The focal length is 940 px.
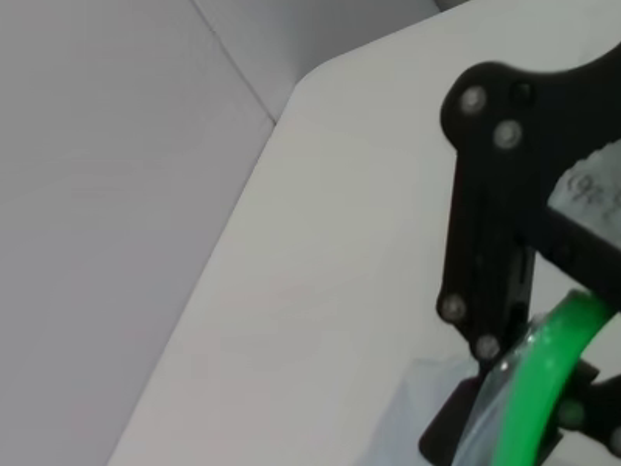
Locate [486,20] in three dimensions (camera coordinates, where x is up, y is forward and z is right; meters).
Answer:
(0.141, 0.633, 0.116)

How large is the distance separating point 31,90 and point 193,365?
0.567 feet

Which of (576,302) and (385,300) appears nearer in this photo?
(576,302)

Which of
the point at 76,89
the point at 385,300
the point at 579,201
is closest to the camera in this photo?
the point at 579,201

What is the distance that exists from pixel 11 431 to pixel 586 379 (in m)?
0.339

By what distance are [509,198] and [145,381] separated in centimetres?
39.1

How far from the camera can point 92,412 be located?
489 mm

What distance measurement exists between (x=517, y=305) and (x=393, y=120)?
43.3 centimetres

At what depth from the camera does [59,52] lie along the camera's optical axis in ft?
1.717

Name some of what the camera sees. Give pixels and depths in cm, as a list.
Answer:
- strip [516,440]: 16.0 cm

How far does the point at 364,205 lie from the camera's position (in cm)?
54.2

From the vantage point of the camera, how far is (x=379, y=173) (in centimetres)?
56.1

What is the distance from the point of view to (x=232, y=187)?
25.18 inches

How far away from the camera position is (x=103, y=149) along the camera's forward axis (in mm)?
538

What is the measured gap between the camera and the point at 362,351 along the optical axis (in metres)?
0.442

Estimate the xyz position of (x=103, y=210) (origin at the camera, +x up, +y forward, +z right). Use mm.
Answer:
(13, 528, -117)

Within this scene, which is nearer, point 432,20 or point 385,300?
point 385,300

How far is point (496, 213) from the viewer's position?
0.172 meters
